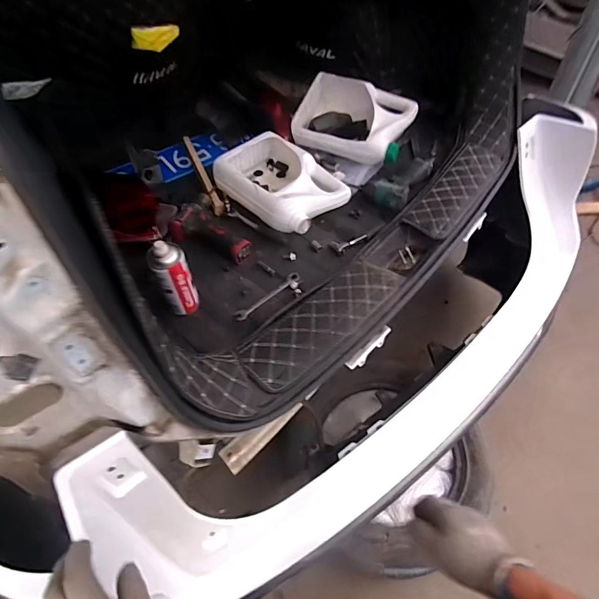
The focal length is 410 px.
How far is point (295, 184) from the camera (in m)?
0.969
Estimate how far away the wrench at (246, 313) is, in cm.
86.2
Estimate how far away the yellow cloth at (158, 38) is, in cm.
98.9
